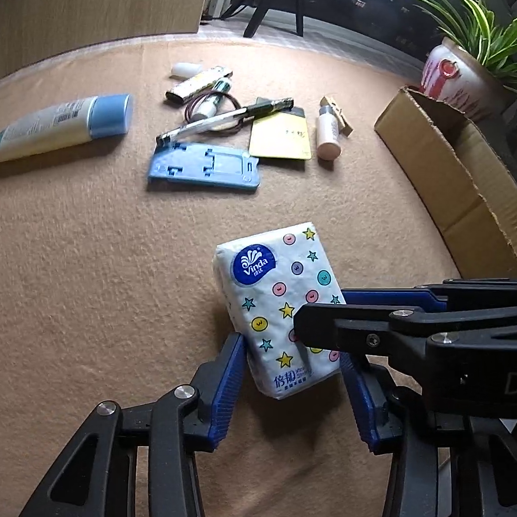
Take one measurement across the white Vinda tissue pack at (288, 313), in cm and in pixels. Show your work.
Physical size ≈ 7.8 cm
Edges: (258, 233), (316, 384)
Size in pixels = √((316 - 258)² + (384 - 233)²) = 162 px
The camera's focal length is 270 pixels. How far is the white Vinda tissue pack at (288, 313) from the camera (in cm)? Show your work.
Distance = focal length · physical size / size in pixels = 270 · 7.8 / 162 = 13.0 cm
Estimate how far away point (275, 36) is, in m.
0.347
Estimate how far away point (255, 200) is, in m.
0.186
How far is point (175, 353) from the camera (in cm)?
13.1
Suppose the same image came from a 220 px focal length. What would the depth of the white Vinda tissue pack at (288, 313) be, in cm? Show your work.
Distance = focal length · physical size / size in pixels = 220 · 7.8 / 162 = 10.6 cm
